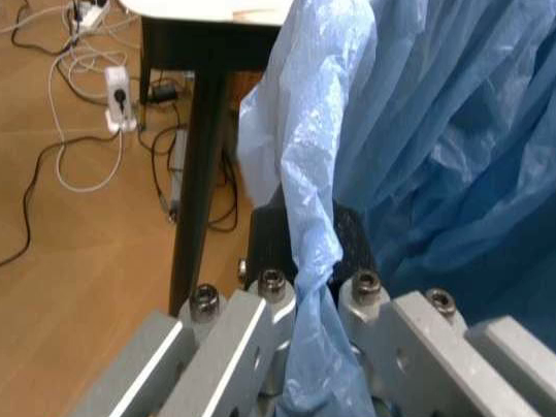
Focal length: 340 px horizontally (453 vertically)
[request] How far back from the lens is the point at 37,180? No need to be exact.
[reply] I'd say 100 cm.
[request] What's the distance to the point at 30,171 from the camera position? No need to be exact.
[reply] The point at 30,171 sits about 101 cm away.
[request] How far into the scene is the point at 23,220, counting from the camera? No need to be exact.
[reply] Approximately 93 cm.
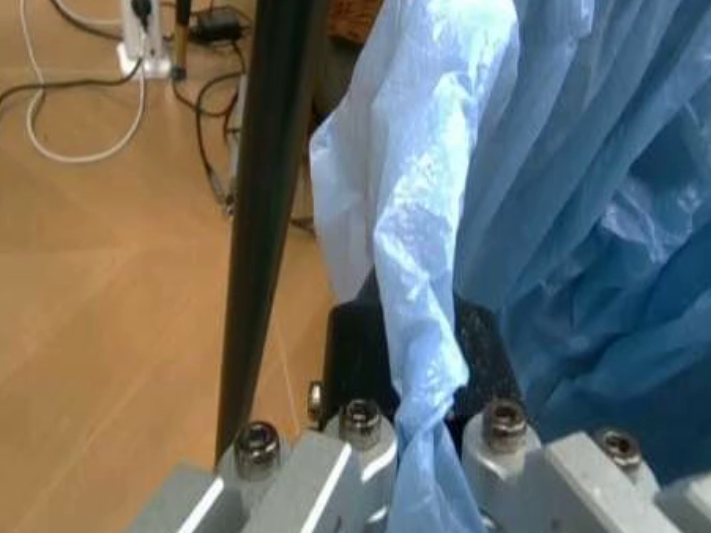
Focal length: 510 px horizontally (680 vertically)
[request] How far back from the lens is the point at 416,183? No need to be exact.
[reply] I'd say 9 cm.
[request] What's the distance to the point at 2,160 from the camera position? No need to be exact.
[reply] The point at 2,160 sits about 86 cm away.
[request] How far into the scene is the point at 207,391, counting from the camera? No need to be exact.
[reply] Approximately 71 cm.
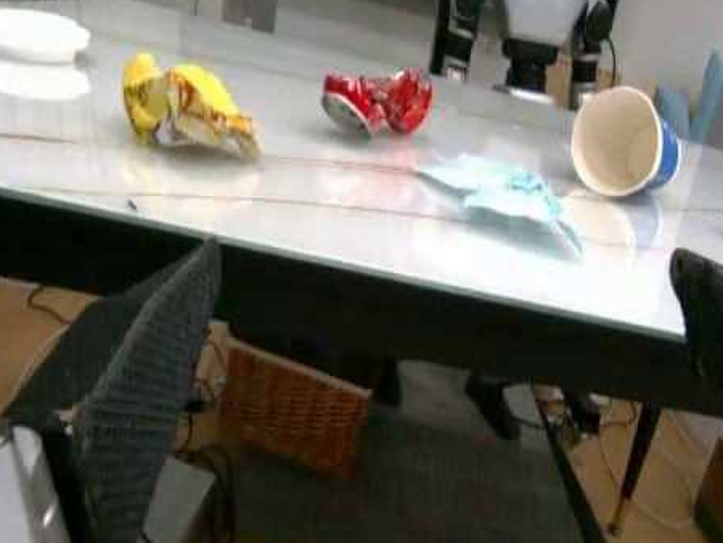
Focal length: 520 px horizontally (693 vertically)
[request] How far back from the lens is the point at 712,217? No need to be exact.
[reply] I'd say 53 cm.
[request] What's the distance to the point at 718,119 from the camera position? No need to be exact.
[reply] The point at 718,119 sits about 172 cm away.
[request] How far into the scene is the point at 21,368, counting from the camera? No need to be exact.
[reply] Approximately 138 cm.
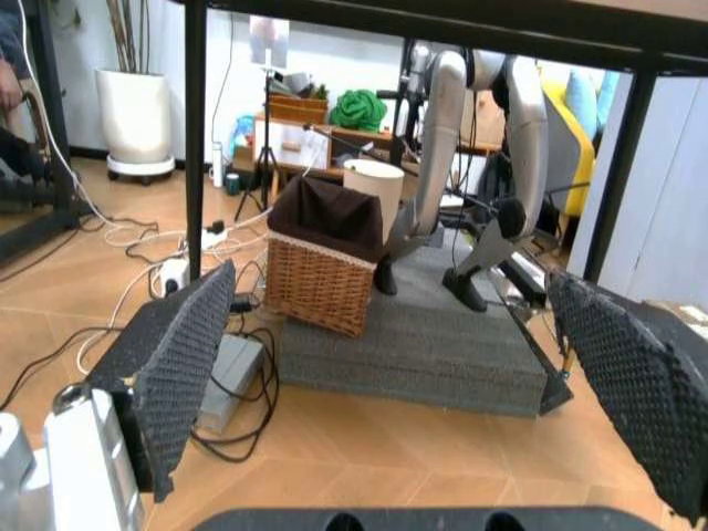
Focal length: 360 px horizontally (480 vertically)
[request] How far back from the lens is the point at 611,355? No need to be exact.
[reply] I'd say 9 cm.
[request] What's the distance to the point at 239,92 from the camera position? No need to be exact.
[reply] The point at 239,92 sits about 243 cm away.
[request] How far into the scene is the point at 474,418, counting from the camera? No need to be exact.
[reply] Approximately 100 cm.
